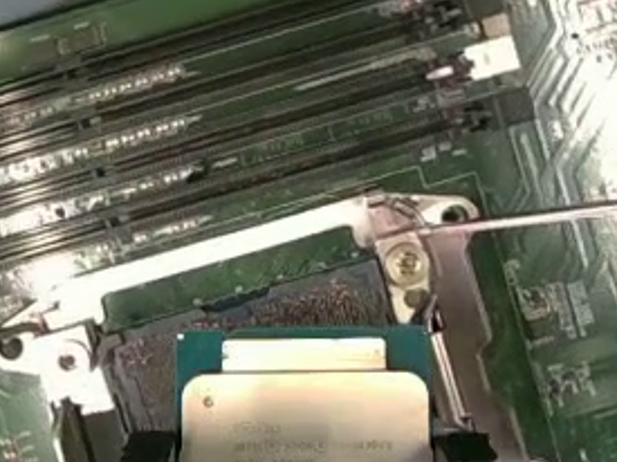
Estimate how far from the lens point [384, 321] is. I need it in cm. 18.1 centimetres
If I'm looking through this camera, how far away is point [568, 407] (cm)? 18.9 centimetres
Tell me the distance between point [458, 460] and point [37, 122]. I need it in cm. 10.2 centimetres
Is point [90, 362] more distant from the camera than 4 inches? yes
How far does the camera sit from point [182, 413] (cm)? 15.5 centimetres
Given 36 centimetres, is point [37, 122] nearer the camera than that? yes
